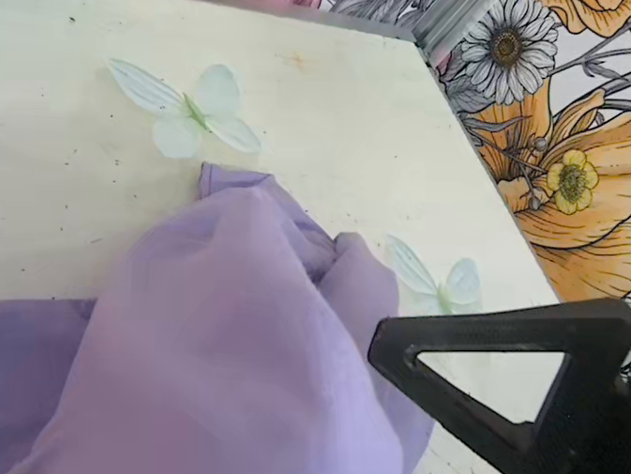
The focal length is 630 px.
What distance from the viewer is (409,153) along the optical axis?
59.9 centimetres

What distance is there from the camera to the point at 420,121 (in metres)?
0.640

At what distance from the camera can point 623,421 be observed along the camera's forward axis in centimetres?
19.2

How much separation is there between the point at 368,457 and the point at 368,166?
0.463m

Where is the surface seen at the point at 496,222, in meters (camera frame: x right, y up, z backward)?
(0.182, 0.015, -0.627)

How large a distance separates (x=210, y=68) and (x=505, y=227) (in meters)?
0.326

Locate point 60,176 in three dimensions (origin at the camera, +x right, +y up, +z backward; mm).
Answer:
(-149, 34, -376)

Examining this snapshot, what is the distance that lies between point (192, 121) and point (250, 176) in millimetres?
56

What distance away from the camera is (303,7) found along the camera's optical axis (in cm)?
65.9

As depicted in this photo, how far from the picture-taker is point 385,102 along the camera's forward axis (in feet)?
2.029

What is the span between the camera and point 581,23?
65.8 centimetres

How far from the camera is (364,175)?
0.541 meters

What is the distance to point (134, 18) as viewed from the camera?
1.563 feet

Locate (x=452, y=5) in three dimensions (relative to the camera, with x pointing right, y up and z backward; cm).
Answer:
(16.5, 26.2, -74.1)

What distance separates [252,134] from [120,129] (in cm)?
10.6

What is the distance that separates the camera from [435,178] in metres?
0.603
